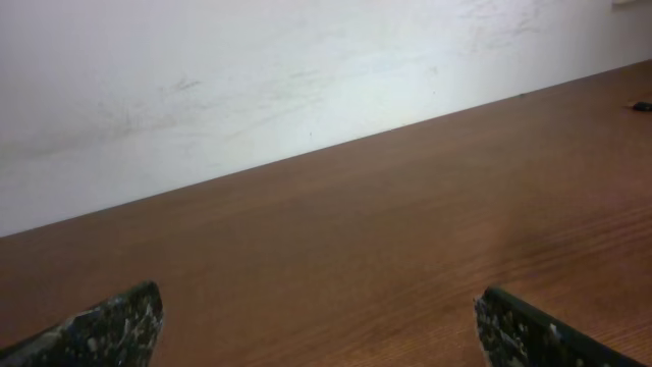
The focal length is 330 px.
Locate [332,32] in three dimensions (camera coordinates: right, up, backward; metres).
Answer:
(0.010, 0.259, -0.562)

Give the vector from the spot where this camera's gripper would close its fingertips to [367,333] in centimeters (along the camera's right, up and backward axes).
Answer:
(3.5, -9.4, -18.6)

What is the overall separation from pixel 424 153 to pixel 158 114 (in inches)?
17.53

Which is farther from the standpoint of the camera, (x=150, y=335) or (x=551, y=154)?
(x=551, y=154)

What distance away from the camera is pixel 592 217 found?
13.97 inches

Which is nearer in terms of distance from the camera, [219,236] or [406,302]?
[406,302]

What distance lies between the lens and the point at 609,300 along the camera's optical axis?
0.881ft

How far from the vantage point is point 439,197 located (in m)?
0.437

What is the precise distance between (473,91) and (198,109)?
0.541 m

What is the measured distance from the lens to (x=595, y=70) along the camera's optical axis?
0.748 meters

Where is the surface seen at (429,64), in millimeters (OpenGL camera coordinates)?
(197, 229, -634)

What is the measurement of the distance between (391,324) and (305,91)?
431 mm

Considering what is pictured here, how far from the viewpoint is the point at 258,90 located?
1.868ft

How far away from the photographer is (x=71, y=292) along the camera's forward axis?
39.7 cm

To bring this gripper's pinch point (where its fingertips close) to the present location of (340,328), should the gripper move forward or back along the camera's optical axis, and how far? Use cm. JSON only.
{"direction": "forward", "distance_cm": 19.5}

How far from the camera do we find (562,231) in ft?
1.131

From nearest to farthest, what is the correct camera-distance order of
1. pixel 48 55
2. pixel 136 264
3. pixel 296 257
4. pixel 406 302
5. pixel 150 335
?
1. pixel 150 335
2. pixel 406 302
3. pixel 296 257
4. pixel 136 264
5. pixel 48 55

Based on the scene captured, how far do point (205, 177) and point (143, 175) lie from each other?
0.103 metres

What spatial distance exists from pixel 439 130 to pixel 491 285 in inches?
14.95

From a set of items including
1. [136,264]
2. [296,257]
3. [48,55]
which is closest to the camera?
[296,257]

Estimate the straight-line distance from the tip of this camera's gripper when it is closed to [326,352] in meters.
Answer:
0.207

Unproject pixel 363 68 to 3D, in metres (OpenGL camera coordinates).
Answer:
(0.066, 0.210, -0.603)

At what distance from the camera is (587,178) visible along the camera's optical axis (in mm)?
416

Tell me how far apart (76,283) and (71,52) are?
12.96 inches

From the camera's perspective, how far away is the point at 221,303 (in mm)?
340

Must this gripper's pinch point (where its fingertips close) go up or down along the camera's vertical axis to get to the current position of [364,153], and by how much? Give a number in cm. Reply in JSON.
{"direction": "up", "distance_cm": 8.9}
